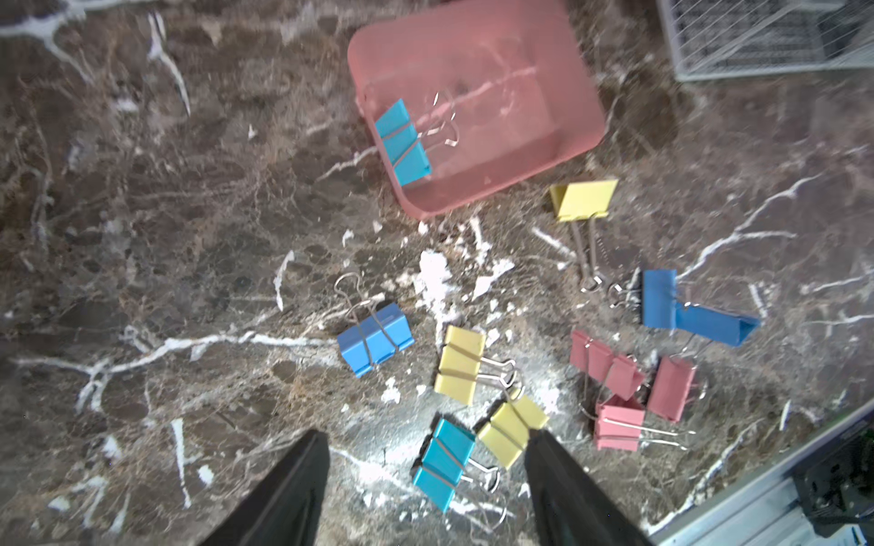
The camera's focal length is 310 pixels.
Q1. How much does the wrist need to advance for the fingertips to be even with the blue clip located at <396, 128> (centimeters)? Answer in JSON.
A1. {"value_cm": 19.4}

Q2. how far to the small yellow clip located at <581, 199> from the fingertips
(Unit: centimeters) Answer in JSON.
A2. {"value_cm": 24.9}

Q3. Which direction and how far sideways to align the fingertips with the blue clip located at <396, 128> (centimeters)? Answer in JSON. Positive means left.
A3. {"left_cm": 2.4}

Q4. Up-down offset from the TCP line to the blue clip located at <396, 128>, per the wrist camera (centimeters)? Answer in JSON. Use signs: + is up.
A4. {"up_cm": 7.4}

